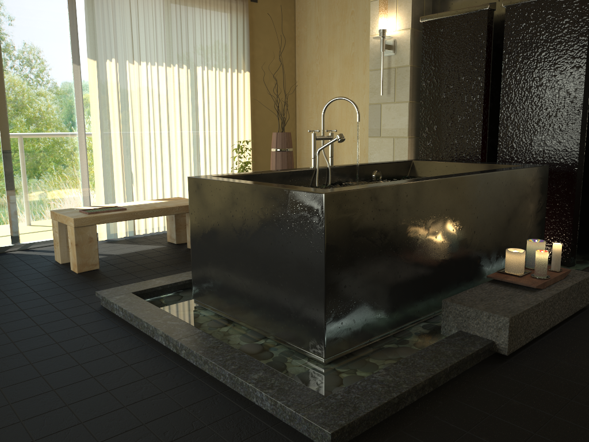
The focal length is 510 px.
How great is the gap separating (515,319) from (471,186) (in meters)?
0.83

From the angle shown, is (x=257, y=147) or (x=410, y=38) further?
(x=257, y=147)

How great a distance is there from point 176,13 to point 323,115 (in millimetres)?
2372

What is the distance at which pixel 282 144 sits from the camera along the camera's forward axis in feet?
16.4

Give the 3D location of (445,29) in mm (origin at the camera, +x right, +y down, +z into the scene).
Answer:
(1237, -1503, 4178)

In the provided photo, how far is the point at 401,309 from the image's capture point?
2466 mm

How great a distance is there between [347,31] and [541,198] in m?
2.88

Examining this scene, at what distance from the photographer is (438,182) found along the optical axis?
100 inches

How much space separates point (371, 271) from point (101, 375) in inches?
48.3

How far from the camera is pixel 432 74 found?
432cm

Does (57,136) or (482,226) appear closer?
(482,226)

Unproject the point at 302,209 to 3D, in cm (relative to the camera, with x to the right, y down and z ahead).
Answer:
(3, -2, 214)

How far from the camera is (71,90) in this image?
4526mm

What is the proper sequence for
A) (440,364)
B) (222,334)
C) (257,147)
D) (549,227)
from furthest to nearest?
(257,147), (549,227), (222,334), (440,364)

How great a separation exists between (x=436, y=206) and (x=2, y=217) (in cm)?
360

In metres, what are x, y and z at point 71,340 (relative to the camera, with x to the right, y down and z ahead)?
(-1.08, 0.62, 2.48)

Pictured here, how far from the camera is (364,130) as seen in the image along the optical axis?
533 centimetres

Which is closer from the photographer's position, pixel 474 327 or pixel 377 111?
pixel 474 327

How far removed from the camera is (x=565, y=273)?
2.72m

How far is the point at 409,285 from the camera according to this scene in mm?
2491

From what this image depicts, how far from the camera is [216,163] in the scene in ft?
17.7

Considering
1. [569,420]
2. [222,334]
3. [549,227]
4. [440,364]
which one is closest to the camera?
[569,420]

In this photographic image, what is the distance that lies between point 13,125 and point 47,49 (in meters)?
0.71
